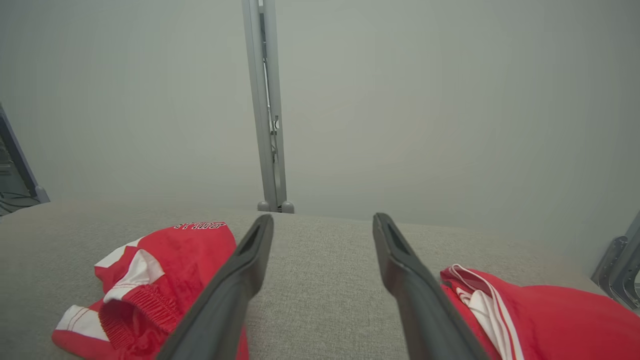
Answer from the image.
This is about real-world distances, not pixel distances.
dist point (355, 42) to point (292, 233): 18 in.
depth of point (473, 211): 25 in.
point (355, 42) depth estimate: 22 in.
